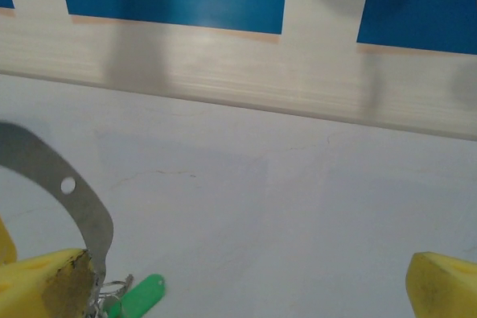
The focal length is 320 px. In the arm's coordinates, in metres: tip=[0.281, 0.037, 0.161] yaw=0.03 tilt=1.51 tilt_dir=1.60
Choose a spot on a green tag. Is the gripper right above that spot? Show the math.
Green tag: pixel (137, 302)
Where the gripper would land: below the picture
Gap right in the picture ≈ -0.077 m
Gap up in the picture ≈ 0.083 m
Picture right, in the arm's axes = (cos(yaw), sin(yaw)) = (cos(0.03), sin(0.03)) = (1.000, 0.030)
Picture up, in the arm's axes = (-sin(yaw), cos(yaw)) = (-0.030, 1.000)
Move = gap right × picture right + gap up × picture up = -0.077 × (1.000, 0.030) + 0.083 × (-0.030, 1.000) = (-0.079, 0.081) m
New position = tip + move = (0.281, 0.037) + (-0.079, 0.081) = (0.202, 0.118) m
Distance to move = √((-0.079)² + 0.081²) = 0.113 m
Lined up (within 0.02 m)? 0.113 ≥ 0.02, so no
